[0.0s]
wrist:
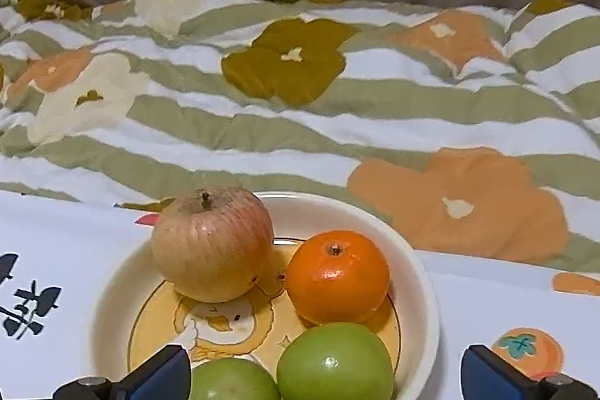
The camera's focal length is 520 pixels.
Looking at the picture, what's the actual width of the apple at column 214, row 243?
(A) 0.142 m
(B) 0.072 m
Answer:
B
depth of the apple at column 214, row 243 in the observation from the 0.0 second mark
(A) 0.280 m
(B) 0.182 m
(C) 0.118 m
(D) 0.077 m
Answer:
A
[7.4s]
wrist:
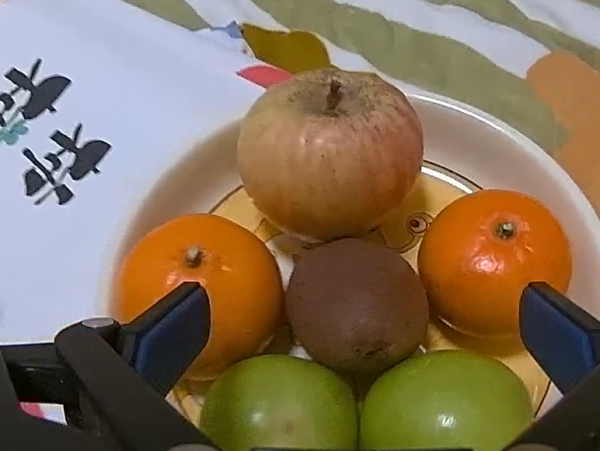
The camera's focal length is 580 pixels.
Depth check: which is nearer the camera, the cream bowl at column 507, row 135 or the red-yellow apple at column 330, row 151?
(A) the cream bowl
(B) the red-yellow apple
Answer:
B
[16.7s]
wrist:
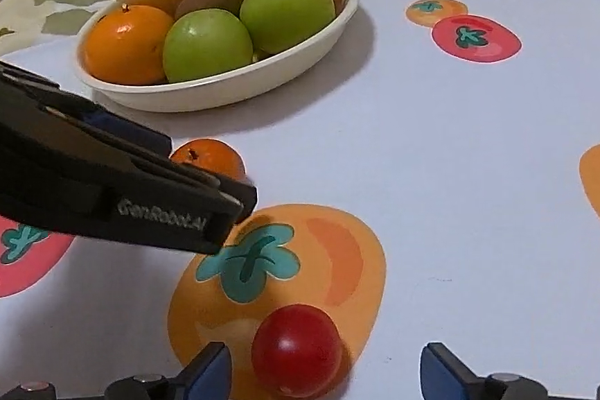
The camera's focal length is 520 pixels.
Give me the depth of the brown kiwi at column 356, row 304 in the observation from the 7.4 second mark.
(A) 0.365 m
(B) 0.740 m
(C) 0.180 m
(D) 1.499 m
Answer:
C
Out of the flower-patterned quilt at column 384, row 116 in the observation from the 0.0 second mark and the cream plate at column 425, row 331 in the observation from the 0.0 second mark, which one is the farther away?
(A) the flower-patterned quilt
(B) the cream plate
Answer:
A
